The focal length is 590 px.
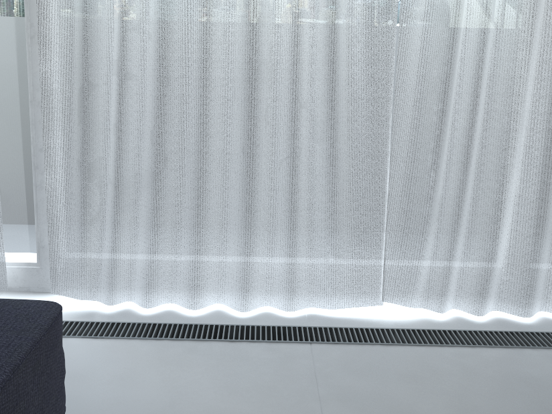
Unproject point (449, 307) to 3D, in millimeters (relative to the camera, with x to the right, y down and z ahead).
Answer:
(592, 342, 2062)

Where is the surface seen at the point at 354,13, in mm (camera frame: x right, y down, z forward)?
(244, -603, 1819)

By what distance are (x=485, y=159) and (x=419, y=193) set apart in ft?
0.81

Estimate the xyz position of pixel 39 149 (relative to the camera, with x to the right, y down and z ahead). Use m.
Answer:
(-0.81, -0.20, 2.00)

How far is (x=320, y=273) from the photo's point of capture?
2013 mm

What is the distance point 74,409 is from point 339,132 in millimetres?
1084

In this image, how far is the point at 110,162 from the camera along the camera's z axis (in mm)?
1909

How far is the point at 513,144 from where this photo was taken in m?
1.88

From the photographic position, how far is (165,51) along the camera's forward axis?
1777mm

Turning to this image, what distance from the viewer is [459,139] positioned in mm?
1913

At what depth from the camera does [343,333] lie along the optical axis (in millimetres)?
1905

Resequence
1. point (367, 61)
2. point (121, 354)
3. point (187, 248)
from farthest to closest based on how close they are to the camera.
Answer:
point (187, 248) > point (367, 61) > point (121, 354)

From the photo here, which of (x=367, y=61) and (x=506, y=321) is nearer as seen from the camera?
(x=367, y=61)

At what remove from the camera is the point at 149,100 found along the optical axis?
186 cm

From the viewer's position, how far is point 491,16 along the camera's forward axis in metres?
1.80

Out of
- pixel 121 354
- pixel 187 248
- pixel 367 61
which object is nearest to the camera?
pixel 121 354

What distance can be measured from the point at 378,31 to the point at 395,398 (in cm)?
106

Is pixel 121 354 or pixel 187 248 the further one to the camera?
pixel 187 248

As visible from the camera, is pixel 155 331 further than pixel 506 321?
No

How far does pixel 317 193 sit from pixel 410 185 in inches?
12.1

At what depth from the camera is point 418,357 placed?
1.77 metres

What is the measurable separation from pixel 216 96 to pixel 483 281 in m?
1.07

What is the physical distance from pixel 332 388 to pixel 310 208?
609 millimetres
